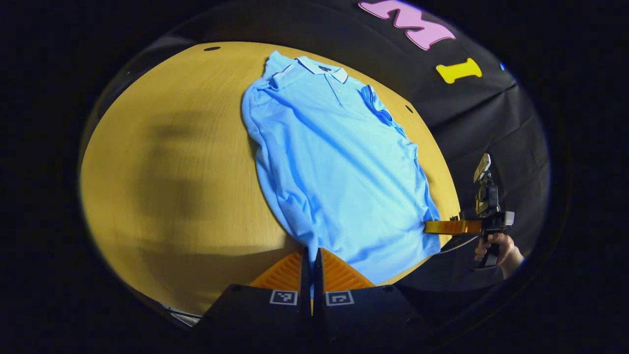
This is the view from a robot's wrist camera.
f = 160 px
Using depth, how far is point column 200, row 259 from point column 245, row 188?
9.0 cm.
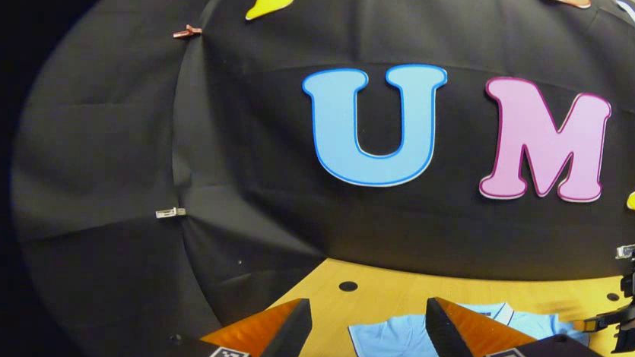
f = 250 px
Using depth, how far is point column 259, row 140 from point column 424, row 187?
49.1 cm.
